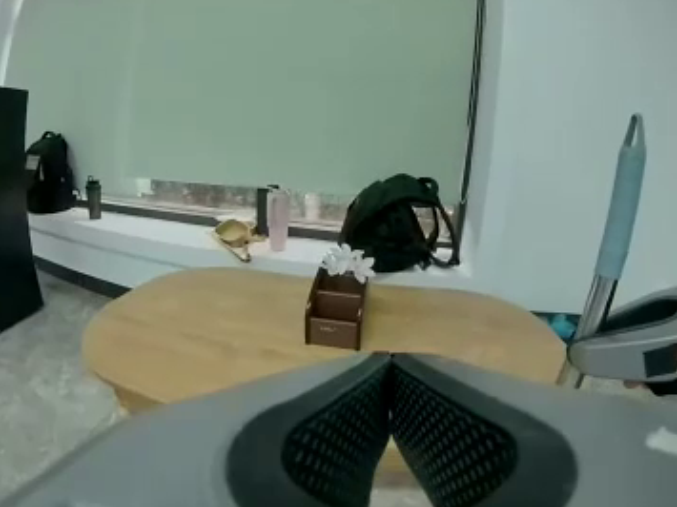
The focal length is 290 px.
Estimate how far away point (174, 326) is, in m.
0.466
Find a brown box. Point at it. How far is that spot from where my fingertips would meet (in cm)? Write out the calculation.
Where the fingertips would meet: at (403, 348), depth ≈ 11.0 cm
Brown box: at (334, 300), depth ≈ 52.3 cm
Forward = object depth - fingertip depth = 52.3 - 11.0 = 41.3 cm
Right of the fingertips ≈ -9.9 cm
Down from the fingertips ≈ 10.4 cm
Total distance = sqrt(forward^2 + right^2 + down^2) = sqrt(41.3^2 + (-9.9)^2 + 10.4^2) = 43.7 cm
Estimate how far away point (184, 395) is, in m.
0.325
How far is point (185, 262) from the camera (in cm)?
108.2
